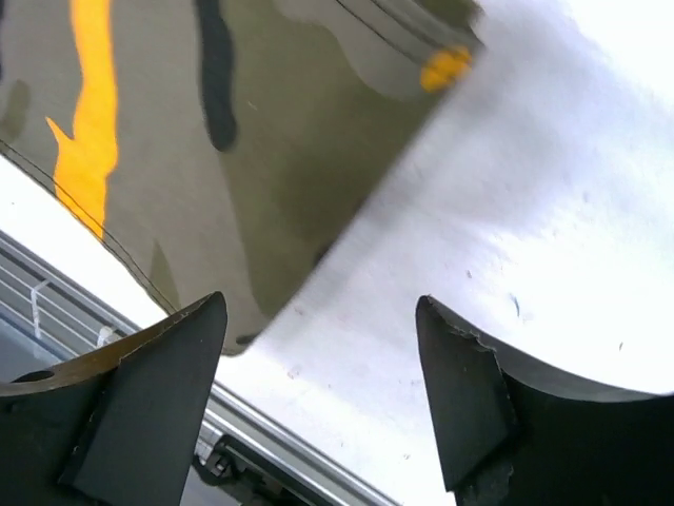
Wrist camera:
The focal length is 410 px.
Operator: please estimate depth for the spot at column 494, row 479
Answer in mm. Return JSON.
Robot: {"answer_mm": 81}
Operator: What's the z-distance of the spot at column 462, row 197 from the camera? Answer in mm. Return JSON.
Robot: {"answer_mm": 178}
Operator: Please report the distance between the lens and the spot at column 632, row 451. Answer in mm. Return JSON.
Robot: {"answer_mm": 49}
